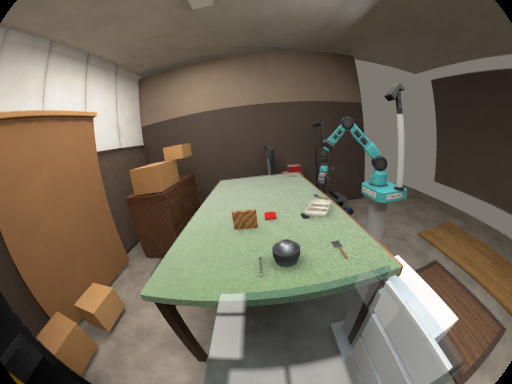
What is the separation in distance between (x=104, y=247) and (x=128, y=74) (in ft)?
9.541

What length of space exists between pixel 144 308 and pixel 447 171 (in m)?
6.740

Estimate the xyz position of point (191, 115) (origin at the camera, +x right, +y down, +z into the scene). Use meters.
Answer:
(-1.123, -1.332, 2.900)

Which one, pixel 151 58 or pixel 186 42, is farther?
pixel 151 58

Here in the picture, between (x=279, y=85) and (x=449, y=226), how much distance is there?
360.4cm

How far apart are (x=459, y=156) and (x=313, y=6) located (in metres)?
4.832

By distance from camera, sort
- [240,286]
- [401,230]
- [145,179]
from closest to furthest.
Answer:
[240,286] → [145,179] → [401,230]

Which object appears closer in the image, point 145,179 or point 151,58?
point 145,179

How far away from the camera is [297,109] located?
289.4 centimetres

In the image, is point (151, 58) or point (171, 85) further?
point (171, 85)

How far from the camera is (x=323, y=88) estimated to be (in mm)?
2771

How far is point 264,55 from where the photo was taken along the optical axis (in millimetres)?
2604

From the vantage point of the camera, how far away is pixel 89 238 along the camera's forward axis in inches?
53.11

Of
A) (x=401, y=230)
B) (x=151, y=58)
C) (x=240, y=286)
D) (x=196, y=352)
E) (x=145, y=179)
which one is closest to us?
(x=240, y=286)

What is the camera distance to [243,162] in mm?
3149

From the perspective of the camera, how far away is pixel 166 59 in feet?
7.783

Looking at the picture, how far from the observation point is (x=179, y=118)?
9.537 feet

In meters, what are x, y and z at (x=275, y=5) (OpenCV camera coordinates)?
(0.232, -2.219, 1.389)

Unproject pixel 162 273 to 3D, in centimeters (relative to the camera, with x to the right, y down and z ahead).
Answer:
(-45.0, 39.2, 75.2)

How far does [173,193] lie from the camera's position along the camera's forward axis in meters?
2.090

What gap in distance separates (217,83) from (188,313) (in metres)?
3.254

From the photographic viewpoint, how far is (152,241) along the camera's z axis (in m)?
2.044

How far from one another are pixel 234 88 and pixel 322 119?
1.613 meters
